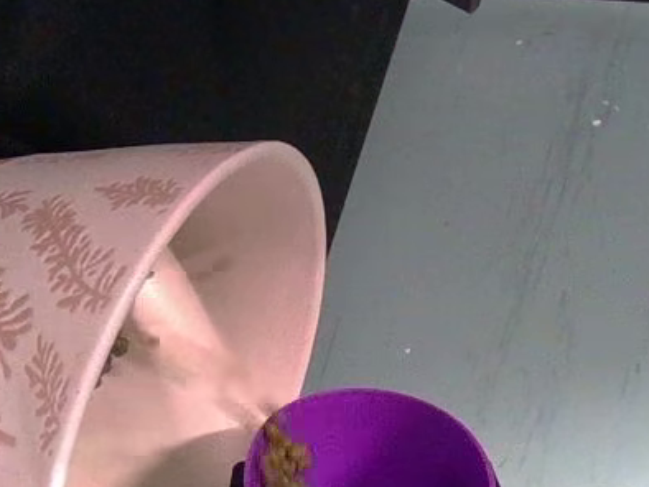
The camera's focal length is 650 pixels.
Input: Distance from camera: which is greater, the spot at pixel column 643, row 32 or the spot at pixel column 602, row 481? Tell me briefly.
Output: The spot at pixel column 643, row 32, I'd say.
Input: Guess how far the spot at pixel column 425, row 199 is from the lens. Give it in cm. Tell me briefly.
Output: Approximately 78.4 cm.
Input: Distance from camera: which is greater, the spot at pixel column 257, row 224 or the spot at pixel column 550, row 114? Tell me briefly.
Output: The spot at pixel column 550, row 114, by depth.
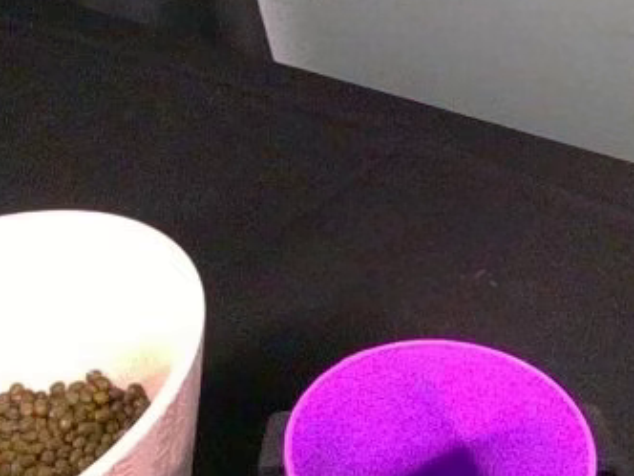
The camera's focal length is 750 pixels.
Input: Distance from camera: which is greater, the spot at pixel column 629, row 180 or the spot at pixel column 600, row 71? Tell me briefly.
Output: The spot at pixel column 600, row 71, I'd say.
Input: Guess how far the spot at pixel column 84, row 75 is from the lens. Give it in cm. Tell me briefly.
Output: Approximately 56.6 cm.
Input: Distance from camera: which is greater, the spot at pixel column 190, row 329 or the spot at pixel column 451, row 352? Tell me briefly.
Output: The spot at pixel column 190, row 329, by depth.
